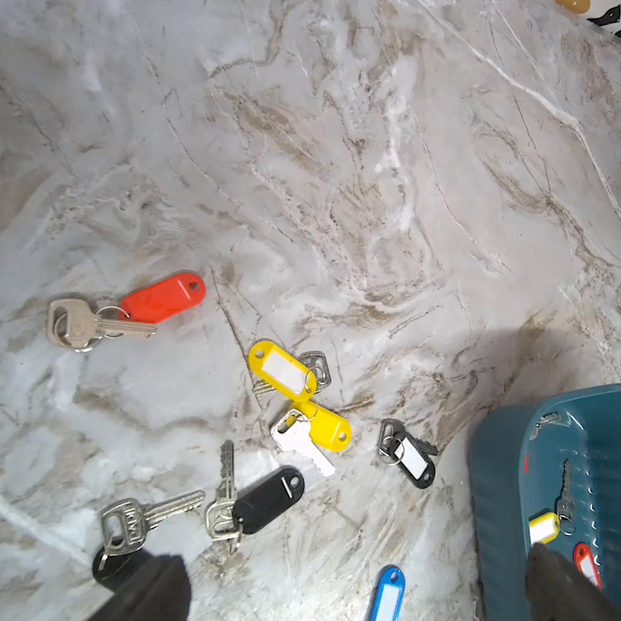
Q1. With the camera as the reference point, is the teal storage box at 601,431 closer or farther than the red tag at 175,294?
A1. farther

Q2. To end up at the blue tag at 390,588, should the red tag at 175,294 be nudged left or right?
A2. right

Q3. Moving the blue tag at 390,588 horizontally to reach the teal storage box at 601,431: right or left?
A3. right

